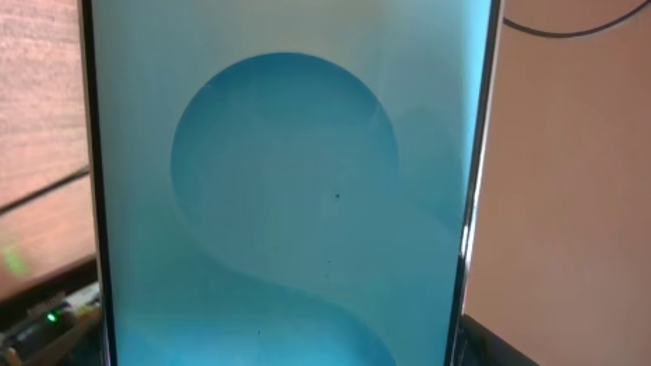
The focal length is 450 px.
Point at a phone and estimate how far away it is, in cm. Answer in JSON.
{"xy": [288, 42], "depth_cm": 7.8}
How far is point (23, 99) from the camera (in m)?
0.218
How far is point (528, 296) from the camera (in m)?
0.767
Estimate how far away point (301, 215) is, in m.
0.086
